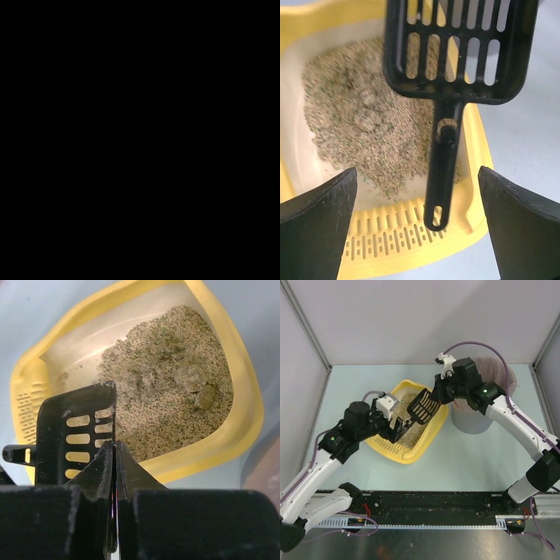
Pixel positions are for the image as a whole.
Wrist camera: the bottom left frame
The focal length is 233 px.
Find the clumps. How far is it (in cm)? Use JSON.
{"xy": [204, 395], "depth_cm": 33.0}
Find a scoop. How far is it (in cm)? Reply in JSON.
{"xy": [77, 436], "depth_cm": 19.2}
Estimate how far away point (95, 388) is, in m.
0.169
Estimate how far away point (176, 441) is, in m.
0.352
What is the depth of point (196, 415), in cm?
33.8
